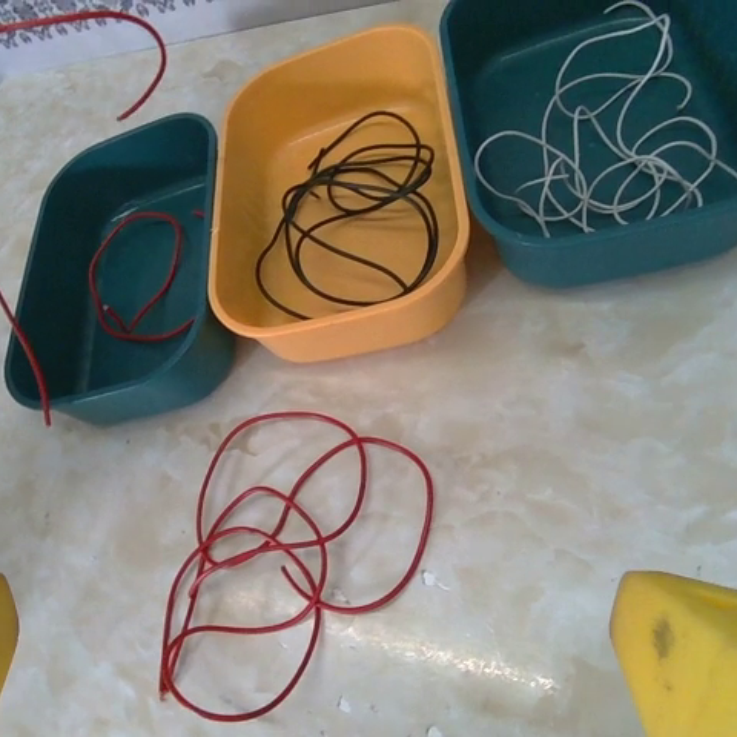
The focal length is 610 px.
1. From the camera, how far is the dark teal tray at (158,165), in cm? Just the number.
51.7
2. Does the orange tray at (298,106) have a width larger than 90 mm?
Yes
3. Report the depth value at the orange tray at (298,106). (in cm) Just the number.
48.2
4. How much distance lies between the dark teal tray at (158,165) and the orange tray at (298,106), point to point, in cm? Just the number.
13.1
